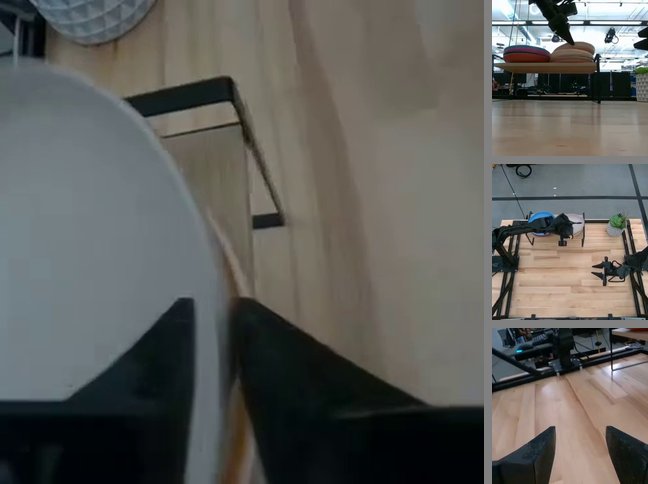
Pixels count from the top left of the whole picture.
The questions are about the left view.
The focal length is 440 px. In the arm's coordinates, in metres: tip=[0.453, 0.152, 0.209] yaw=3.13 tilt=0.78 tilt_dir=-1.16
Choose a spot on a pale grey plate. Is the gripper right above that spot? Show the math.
Pale grey plate: at (6, 242)
Where the gripper would land: (315, 371)
Offset right in the picture ≈ -0.082 m
Offset up in the picture ≈ 0.034 m
Picture right, in the arm's axes = (cos(yaw), sin(yaw)) = (cos(3.13), sin(3.13)) = (-1.000, 0.012)
Picture up, in the arm's axes = (-sin(yaw), cos(yaw)) = (-0.012, -1.000)
Move = offset right · picture right + offset up · picture up = -0.082 · (-1.000, 0.012) + 0.034 · (-0.012, -1.000) = (0.082, -0.035) m
Goal = tip + move = (0.453, 0.152) + (0.082, -0.035) = (0.535, 0.117) m
Distance to move = √(0.082² + (-0.035)²) = 0.089 m
Lined up (within 0.02 m)? 0.089 ≥ 0.02, so no
